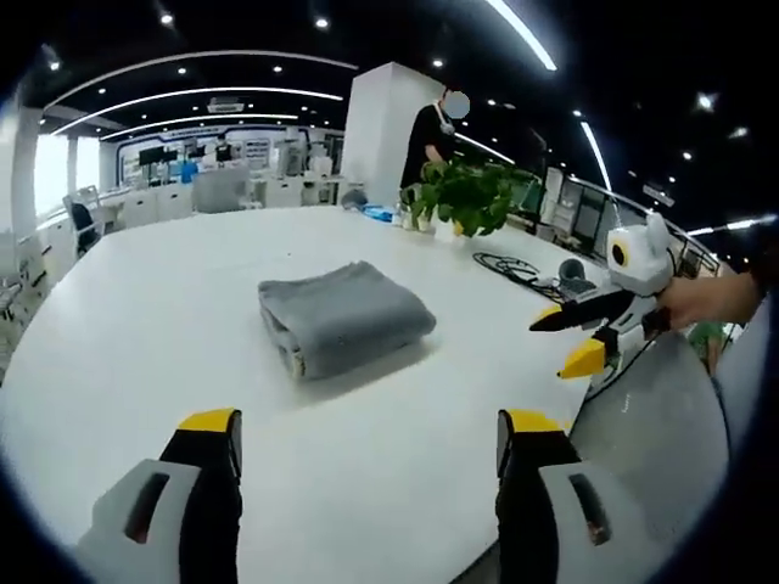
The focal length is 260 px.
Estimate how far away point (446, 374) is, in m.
0.295
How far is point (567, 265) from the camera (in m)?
0.651
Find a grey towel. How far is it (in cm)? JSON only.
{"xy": [334, 321], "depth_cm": 26.2}
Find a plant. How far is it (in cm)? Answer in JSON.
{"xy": [471, 197], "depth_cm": 69.6}
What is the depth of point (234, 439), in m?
0.078
